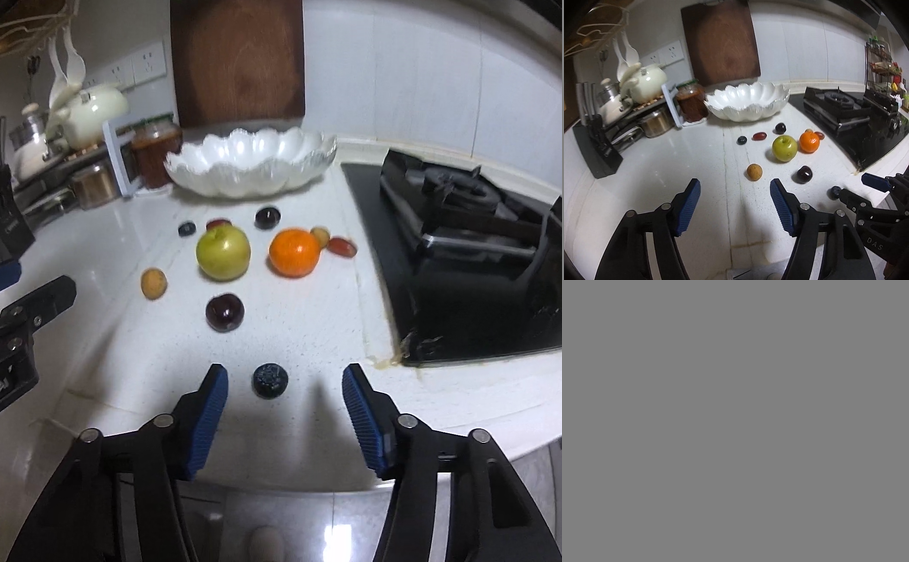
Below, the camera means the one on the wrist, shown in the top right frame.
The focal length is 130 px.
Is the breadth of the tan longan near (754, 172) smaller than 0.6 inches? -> No.
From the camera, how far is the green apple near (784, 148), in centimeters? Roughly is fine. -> Around 22 centimeters.
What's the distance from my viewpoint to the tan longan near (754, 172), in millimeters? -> Around 213 millimeters.
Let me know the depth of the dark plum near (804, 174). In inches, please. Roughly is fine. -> Around 7 inches.
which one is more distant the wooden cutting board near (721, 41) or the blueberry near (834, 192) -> The wooden cutting board.
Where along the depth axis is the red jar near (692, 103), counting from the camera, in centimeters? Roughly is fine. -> Around 41 centimeters.
